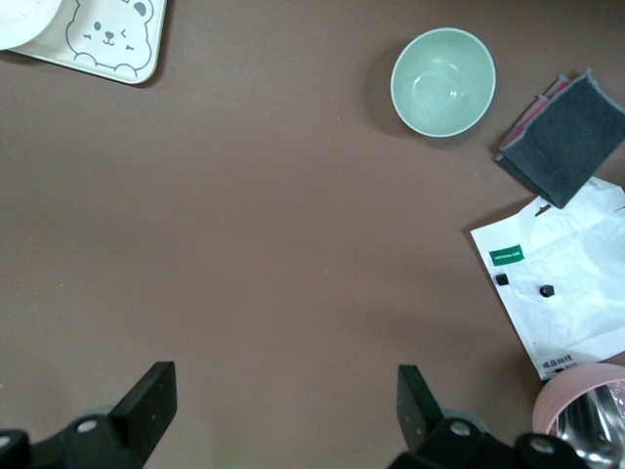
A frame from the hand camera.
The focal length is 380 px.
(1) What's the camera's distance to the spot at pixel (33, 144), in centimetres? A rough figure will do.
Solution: Somewhere near 53 cm.
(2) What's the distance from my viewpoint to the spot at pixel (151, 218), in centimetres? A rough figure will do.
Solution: Looks like 55 cm.
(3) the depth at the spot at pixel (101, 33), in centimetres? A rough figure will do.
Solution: Its depth is about 50 cm.
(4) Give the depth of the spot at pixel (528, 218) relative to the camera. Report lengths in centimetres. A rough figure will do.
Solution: I'd estimate 51 cm.
